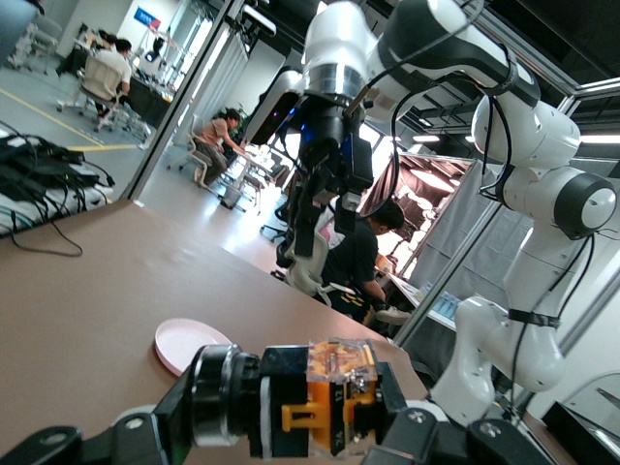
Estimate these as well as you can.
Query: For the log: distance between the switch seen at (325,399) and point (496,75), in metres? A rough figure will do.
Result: ~0.50 m
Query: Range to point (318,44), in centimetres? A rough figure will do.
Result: ~45 cm
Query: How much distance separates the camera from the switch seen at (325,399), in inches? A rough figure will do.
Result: ~5 in
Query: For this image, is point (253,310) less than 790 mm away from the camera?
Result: no
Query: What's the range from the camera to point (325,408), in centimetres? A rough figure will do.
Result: ~12 cm
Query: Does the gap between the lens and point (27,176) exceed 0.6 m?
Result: yes
